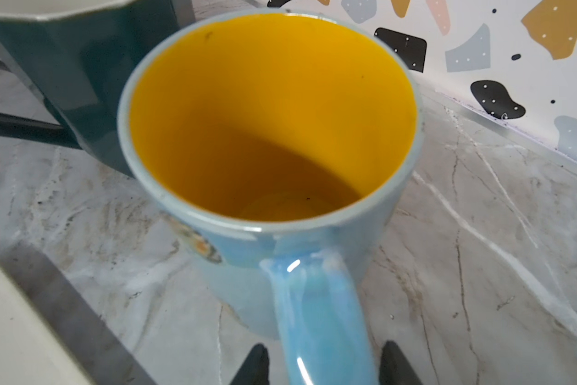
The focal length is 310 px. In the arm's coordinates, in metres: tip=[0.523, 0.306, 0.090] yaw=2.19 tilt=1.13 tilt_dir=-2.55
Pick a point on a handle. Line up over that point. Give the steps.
Handle: at (325, 339)
Going straight down, the gripper lands at: (321, 358)
Offset right in the picture ≈ -0.001 m
Offset up in the picture ≈ -0.003 m
Picture right, in the arm's axes = (cos(yaw), sin(yaw)) = (cos(2.19), sin(2.19)) = (-0.580, 0.814)
Picture up, in the arm's axes = (-sin(yaw), cos(yaw)) = (-0.814, -0.580)
Move = offset right × picture right + offset up × picture up = -0.001 × (-0.580, 0.814) + (-0.003) × (-0.814, -0.580) = (0.003, 0.001) m
Goal = tip + move = (0.523, 0.306) + (0.003, 0.001) = (0.526, 0.307) m
Distance to move = √(0.003² + 0.001²) = 0.003 m
Lined up already (within 0.02 m)? 0.003 < 0.02, so yes
